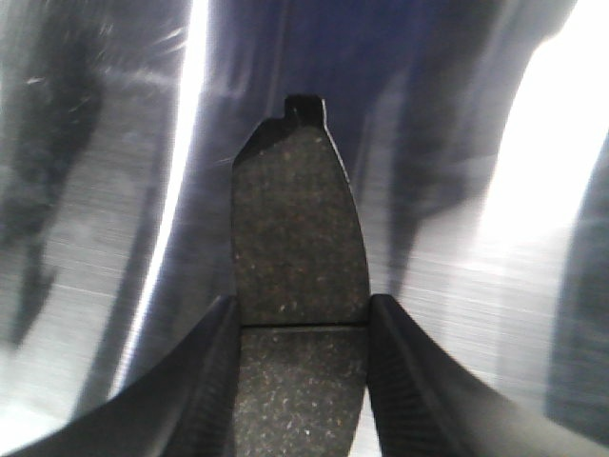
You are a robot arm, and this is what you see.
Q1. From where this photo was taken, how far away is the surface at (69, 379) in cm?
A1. around 21.4 cm

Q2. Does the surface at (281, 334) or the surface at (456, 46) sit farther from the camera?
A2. the surface at (456, 46)

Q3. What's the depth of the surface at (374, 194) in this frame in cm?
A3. around 21.6 cm

